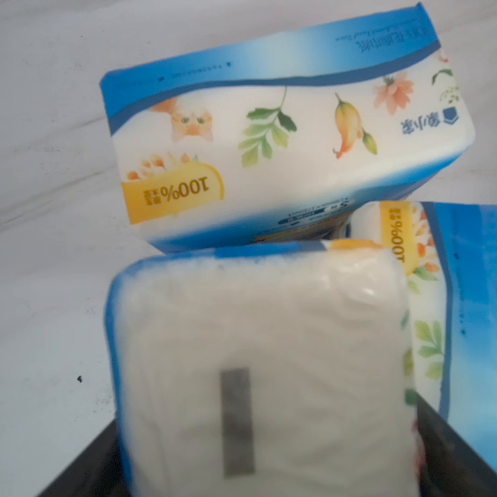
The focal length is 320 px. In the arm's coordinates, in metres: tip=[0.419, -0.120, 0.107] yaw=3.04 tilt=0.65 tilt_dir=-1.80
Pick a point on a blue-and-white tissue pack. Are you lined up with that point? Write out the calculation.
Blue-and-white tissue pack: pixel (473, 363)
Going straight down, the gripper lands at: (280, 411)
Error right in the picture ≈ 0.067 m
Error up in the picture ≈ 0.011 m
Picture right, in the arm's axes = (cos(yaw), sin(yaw)) = (cos(3.04), sin(3.04)) = (-0.995, 0.101)
Picture up, in the arm's axes = (-sin(yaw), cos(yaw)) = (-0.101, -0.995)
Move = error right · picture right + error up · picture up = 0.067 · (-0.995, 0.101) + 0.011 · (-0.101, -0.995) = (-0.068, -0.004) m
New position = tip + move = (0.419, -0.120) + (-0.068, -0.004) = (0.351, -0.124) m
Length of the move = √((-0.068)² + (-0.004)²) = 0.068 m
Lined up (within 0.02 m)? 0.068 ≥ 0.02, so no
